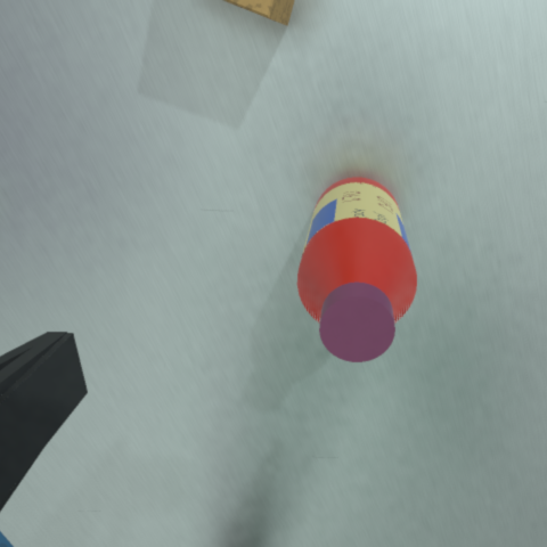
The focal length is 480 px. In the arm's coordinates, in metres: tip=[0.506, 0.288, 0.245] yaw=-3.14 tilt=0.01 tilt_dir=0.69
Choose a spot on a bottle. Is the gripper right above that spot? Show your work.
Bottle: at (357, 269)
Going straight down, the gripper lands at: (352, 152)
Gap right in the picture ~ 0.004 m
Gap up in the picture ~ -0.027 m
Picture right, in the arm's axes = (cos(yaw), sin(yaw)) = (cos(-3.14), sin(-3.14)) = (-1.000, -0.002)
Picture up, in the arm's axes = (-sin(yaw), cos(yaw)) = (0.002, -1.000)
Move = gap right * picture right + gap up * picture up = 0.004 * (-1.000, -0.002) + (-0.027) * (0.002, -1.000) = (-0.004, 0.027) m
Target = tip + move = (0.506, 0.288) + (-0.004, 0.027) = (0.502, 0.315) m
Distance to move = sqrt((-0.004)**2 + 0.027**2) = 0.027 m
Lined up (within 0.02 m)? 0.027 >= 0.02, so no
